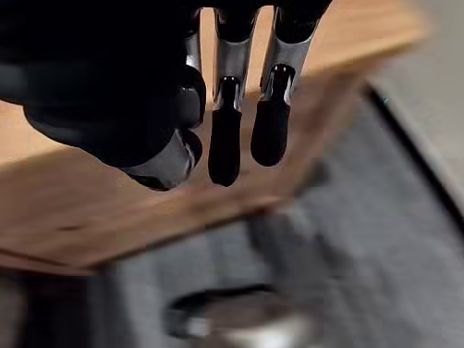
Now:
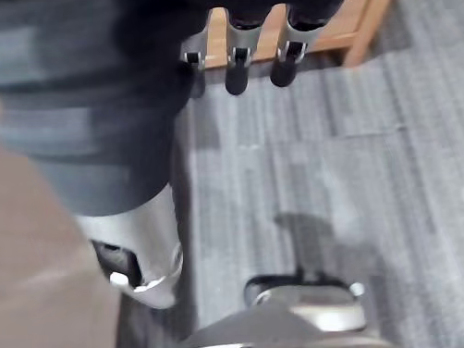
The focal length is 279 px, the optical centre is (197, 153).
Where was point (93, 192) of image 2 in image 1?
moved
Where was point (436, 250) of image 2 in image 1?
out of view
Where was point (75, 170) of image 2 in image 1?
moved
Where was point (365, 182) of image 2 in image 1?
out of view
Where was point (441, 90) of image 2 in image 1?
out of view
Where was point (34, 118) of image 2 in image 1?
moved
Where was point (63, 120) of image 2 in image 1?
moved
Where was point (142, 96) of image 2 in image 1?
on the gripper
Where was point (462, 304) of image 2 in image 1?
out of view
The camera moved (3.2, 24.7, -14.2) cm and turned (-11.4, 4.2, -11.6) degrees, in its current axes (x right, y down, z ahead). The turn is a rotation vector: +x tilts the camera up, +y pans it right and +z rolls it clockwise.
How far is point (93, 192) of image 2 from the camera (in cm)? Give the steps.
In image 1: it moved, so can't triangulate
Estimated depth ≈ 7.8 cm
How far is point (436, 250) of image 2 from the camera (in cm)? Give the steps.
In image 1: out of view, so can't triangulate
Estimated depth ≈ 52.0 cm
